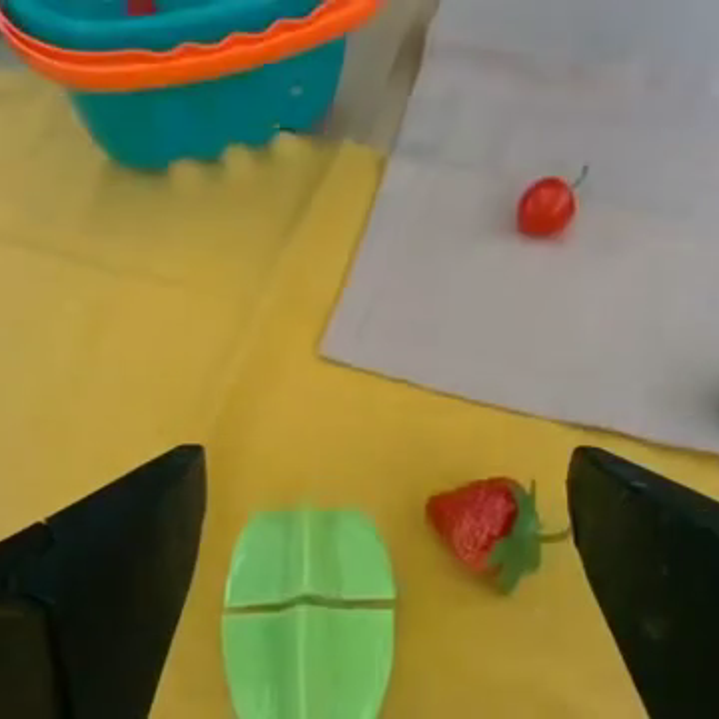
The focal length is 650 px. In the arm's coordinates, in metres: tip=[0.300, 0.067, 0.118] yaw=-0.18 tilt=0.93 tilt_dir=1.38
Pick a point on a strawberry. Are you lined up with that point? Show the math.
Strawberry: pixel (484, 524)
Spot straight below the gripper: (354, 600)
Offset right in the image ≈ 0.042 m
Offset up in the image ≈ 0.026 m
Image right, in the arm's axes = (cos(yaw), sin(yaw)) = (cos(-0.18), sin(-0.18)) = (0.984, -0.179)
Image up, in the arm's axes = (-sin(yaw), cos(yaw)) = (0.179, 0.984)
Move = offset right × image right + offset up × image up = 0.042 × (0.984, -0.179) + 0.026 × (0.179, 0.984) = (0.046, 0.018) m
Target = tip + move = (0.300, 0.067) + (0.046, 0.018) = (0.346, 0.085) m
Distance to move = √(0.046² + 0.018²) = 0.049 m
Lined up (within 0.02 m)? 0.049 ≥ 0.02, so no
